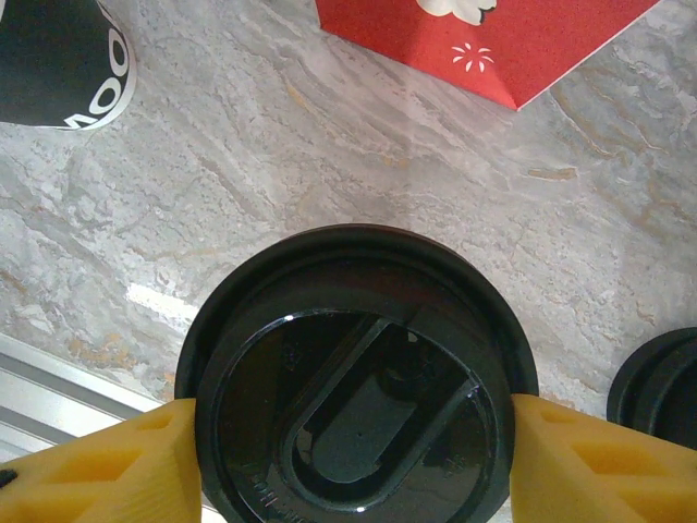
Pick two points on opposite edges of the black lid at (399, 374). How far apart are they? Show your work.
True size ~ 8.5 cm
Edges: (178, 374), (535, 374)
Apparent size = 535 - 178 = 357 px
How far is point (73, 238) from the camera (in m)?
0.23
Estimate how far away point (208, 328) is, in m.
0.10
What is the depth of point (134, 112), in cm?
21.9
